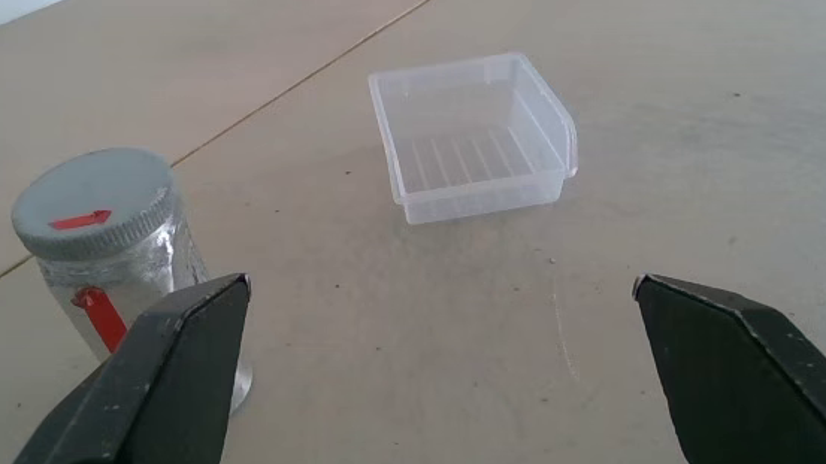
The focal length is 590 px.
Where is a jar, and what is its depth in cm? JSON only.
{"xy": [135, 290], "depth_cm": 19.5}
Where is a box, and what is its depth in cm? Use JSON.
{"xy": [474, 136], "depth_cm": 37.0}
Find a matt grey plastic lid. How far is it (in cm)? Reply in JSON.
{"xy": [94, 200], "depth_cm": 18.6}
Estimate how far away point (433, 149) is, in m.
0.365
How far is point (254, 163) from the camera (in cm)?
37.3
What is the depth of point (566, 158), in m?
0.296
